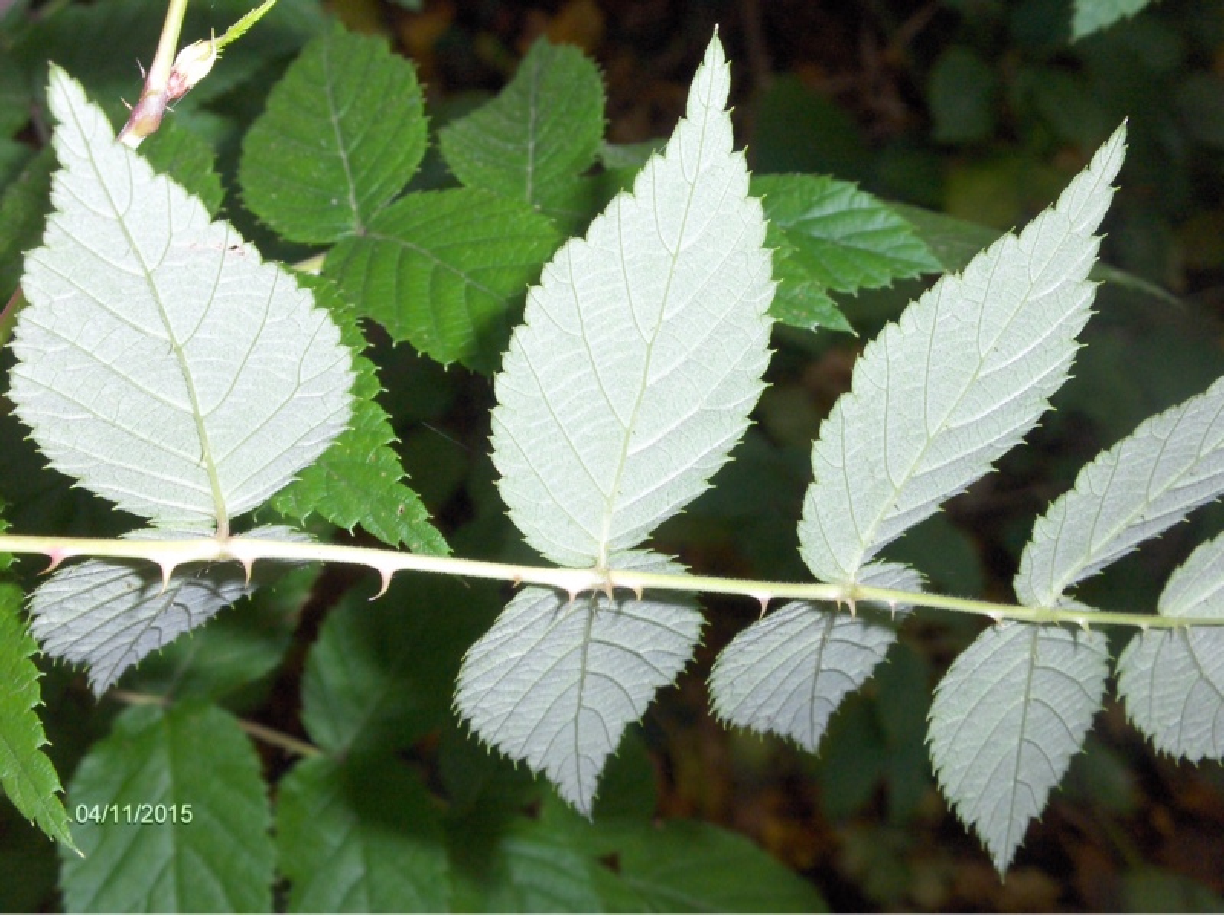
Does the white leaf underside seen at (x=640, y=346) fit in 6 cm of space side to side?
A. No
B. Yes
B.
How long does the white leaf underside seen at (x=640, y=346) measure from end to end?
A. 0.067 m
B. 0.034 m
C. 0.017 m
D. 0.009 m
A.
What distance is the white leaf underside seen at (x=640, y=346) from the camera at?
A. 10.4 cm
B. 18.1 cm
B.
